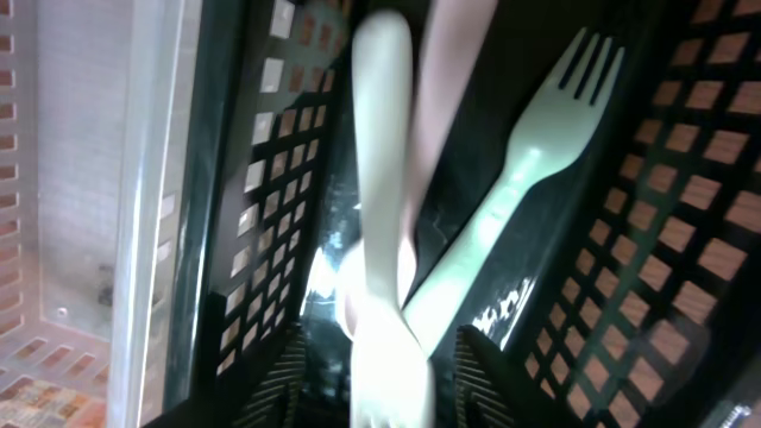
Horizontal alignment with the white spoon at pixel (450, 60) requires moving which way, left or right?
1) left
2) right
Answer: 2
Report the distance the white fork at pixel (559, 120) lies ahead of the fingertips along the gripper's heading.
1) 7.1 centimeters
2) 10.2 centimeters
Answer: 1
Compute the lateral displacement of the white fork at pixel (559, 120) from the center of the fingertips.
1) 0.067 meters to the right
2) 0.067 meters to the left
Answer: 1
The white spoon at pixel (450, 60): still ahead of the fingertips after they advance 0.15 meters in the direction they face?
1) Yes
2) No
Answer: 2
